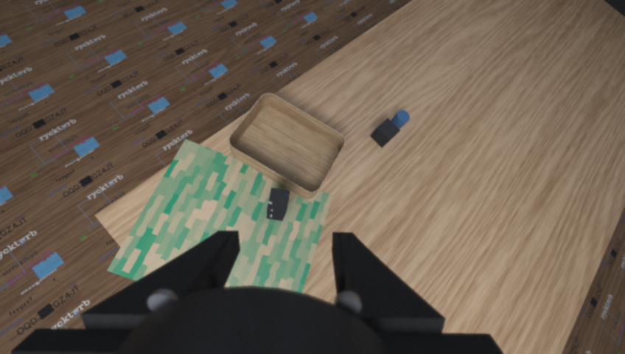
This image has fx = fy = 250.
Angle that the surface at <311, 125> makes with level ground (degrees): 90
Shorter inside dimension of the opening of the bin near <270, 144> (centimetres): 13.8
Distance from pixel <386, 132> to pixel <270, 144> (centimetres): 24.9
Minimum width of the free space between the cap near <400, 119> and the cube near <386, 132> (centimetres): 2.6
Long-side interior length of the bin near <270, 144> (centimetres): 18.9
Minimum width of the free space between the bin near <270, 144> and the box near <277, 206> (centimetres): 2.8
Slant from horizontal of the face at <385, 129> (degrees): 1
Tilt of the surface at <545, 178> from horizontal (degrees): 0
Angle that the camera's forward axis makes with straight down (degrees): 21
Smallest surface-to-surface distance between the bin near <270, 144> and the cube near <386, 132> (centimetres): 8.5
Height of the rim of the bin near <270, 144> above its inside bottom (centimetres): 4.6
